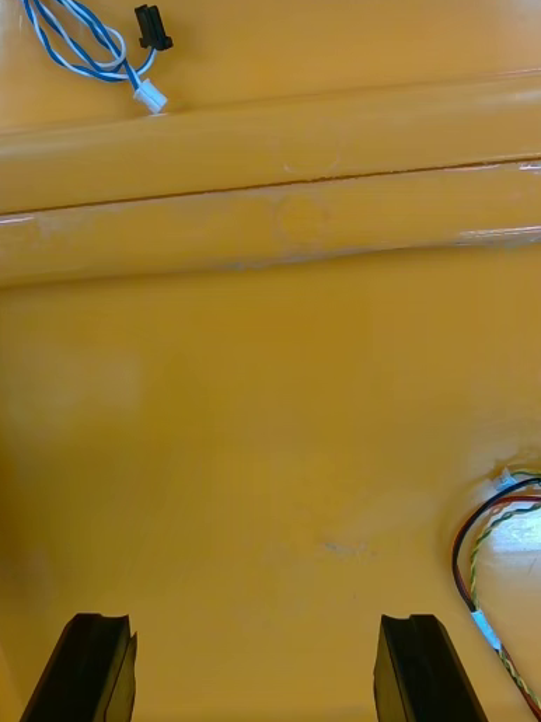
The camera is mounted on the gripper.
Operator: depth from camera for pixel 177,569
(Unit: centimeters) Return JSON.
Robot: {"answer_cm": 23.0}
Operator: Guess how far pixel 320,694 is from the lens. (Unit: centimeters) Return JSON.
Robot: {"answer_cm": 25.5}
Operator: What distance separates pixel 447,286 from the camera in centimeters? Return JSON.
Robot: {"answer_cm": 18.4}
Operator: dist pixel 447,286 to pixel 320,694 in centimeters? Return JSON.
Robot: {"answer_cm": 19.7}
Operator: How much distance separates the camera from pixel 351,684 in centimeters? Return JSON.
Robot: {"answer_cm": 25.3}
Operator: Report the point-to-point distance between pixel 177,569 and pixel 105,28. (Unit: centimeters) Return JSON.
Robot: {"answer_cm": 19.8}
